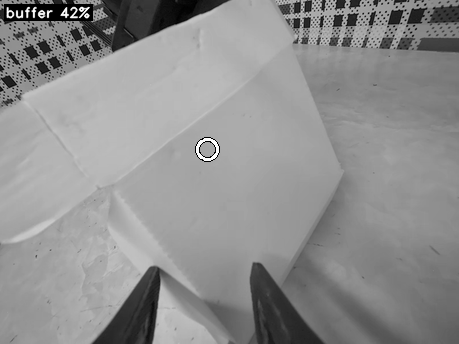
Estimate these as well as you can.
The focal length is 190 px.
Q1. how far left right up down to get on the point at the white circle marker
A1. right: 0.004 meters, up: 0.051 meters

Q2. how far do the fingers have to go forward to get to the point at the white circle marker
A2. approximately 0.030 meters

